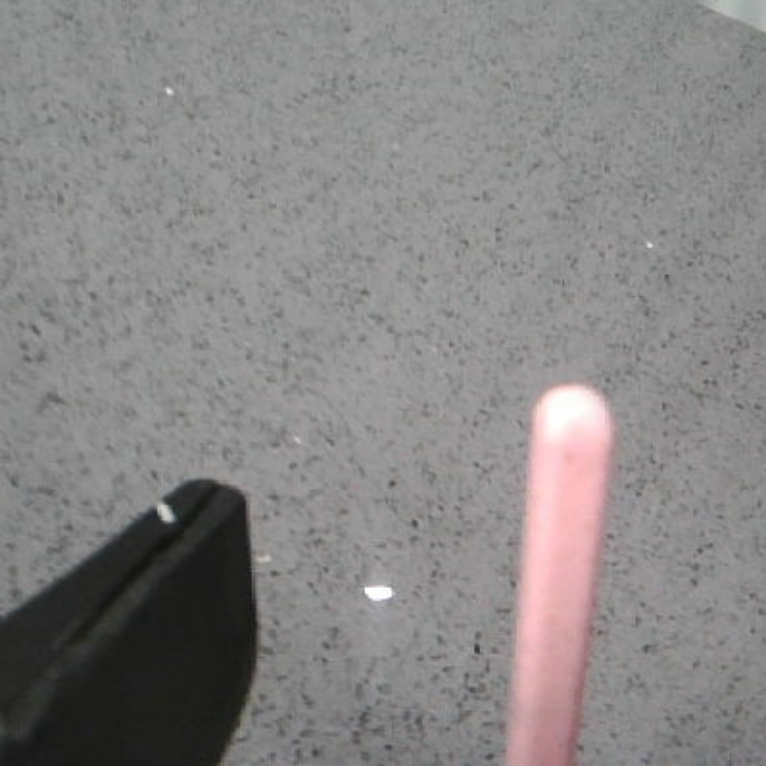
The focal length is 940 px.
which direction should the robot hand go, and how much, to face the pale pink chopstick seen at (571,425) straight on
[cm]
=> 0.2cm right / 2.6cm up
